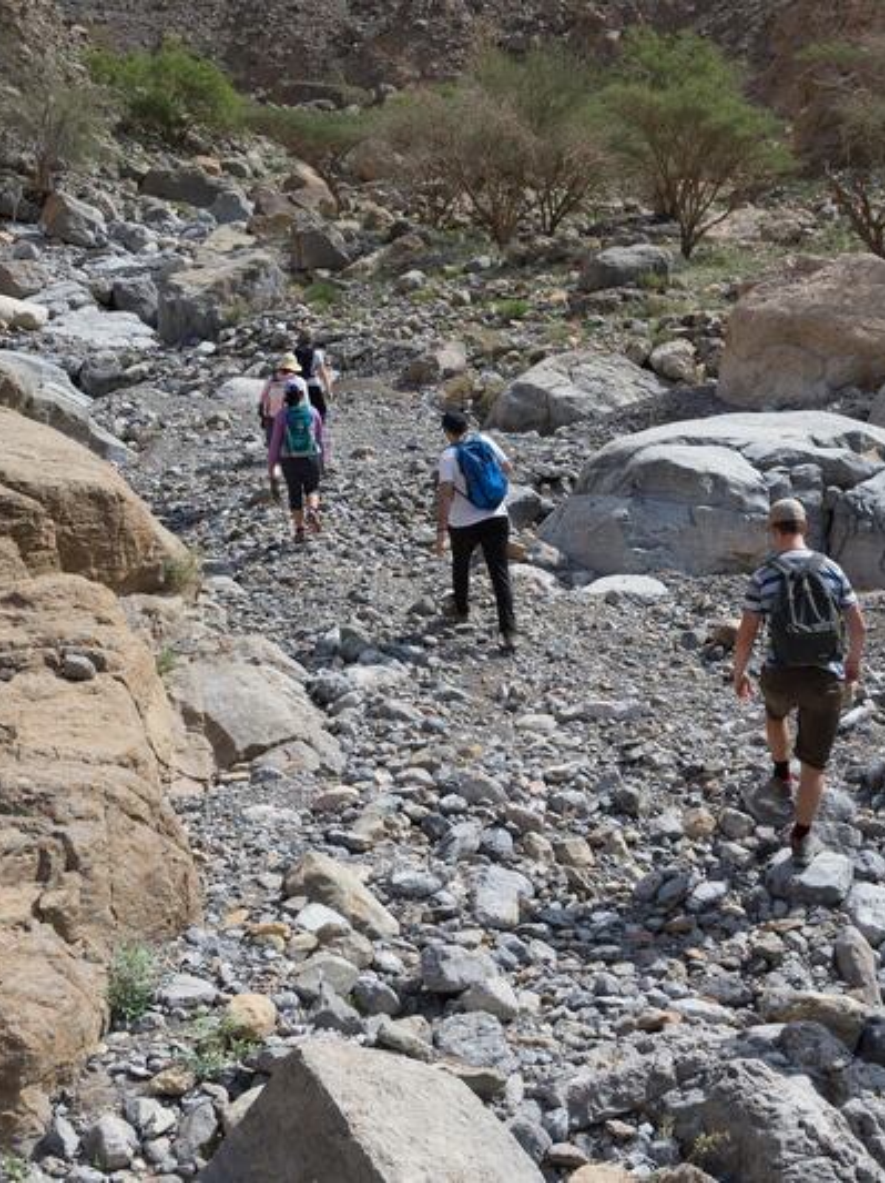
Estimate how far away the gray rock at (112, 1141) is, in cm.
343.6
